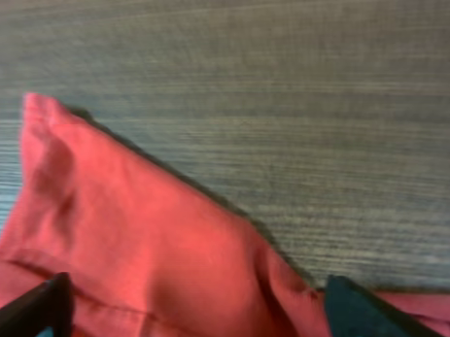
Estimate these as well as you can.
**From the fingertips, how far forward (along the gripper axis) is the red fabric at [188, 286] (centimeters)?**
I'd say 2.0 centimeters.

